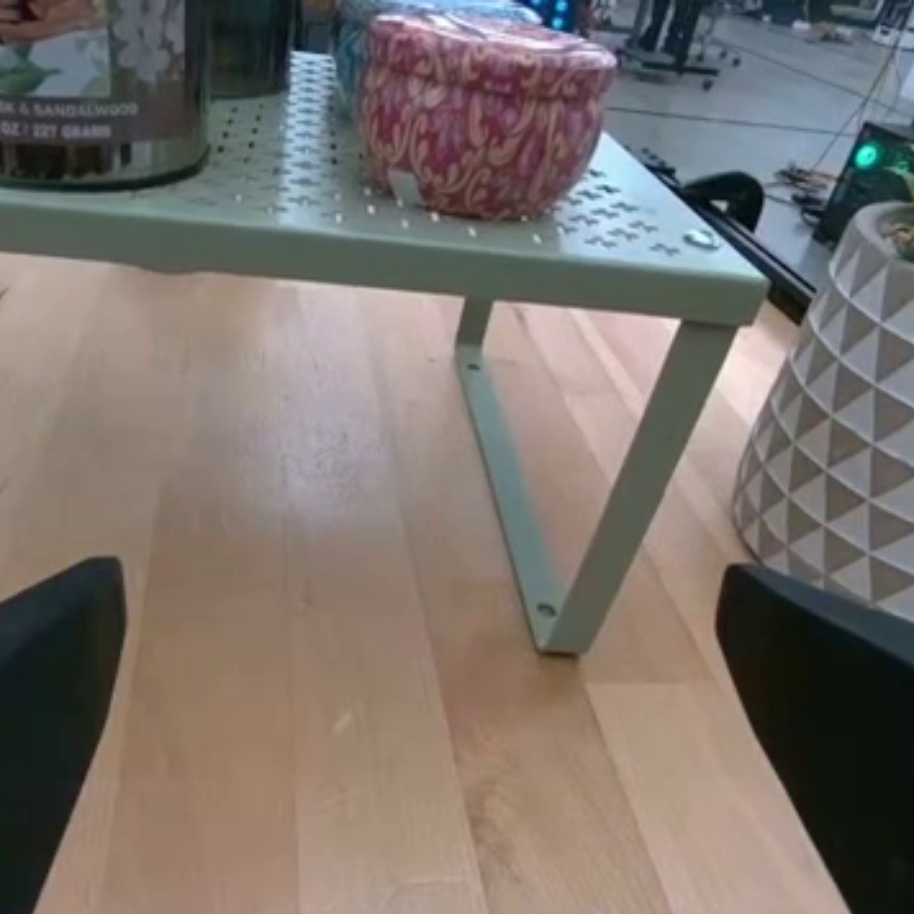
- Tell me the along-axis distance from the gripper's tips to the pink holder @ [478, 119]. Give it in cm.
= 10.7
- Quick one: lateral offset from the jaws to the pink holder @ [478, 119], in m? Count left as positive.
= -0.017
